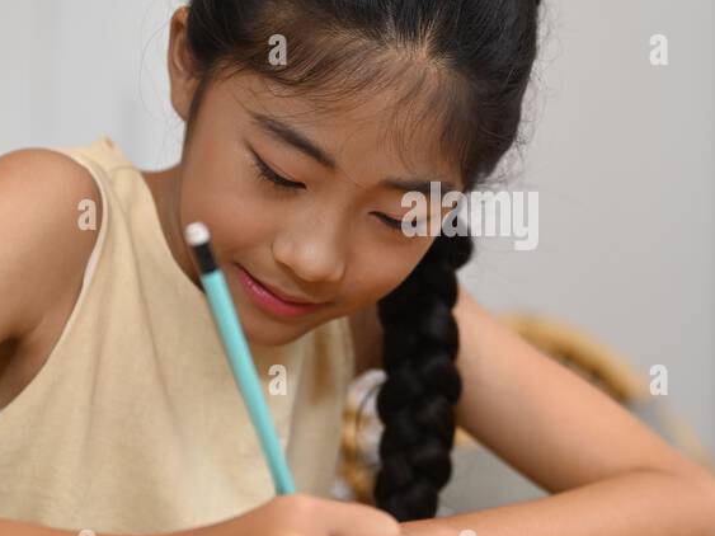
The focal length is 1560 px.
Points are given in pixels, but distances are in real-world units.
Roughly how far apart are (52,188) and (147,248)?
0.12 metres

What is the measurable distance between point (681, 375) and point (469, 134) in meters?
1.84

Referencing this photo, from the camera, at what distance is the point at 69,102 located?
10.4 feet

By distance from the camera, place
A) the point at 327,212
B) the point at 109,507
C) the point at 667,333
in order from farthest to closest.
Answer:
the point at 667,333 > the point at 109,507 > the point at 327,212

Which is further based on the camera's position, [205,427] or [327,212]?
[205,427]

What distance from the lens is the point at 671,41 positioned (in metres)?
2.69

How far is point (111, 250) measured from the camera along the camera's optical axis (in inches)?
41.4

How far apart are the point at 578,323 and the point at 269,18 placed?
1949 mm

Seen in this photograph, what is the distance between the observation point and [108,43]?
3.24m

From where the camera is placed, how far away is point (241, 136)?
90cm

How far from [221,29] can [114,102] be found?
2320mm

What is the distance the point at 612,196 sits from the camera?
9.05ft

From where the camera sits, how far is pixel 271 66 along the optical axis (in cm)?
91

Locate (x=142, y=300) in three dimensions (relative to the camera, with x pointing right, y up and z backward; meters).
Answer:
(-0.15, -0.02, -1.07)

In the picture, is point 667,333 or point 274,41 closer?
point 274,41

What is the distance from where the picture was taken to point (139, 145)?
10.7 feet

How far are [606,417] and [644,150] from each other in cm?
168

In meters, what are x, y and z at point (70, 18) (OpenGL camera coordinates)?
(-0.57, 0.50, -3.17)

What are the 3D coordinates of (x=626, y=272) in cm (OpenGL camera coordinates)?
(48, -1, -276)

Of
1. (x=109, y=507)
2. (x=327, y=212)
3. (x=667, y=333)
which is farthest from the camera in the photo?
(x=667, y=333)

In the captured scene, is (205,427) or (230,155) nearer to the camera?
(230,155)

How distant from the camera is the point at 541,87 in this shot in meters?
1.16

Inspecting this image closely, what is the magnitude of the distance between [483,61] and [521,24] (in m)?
0.05
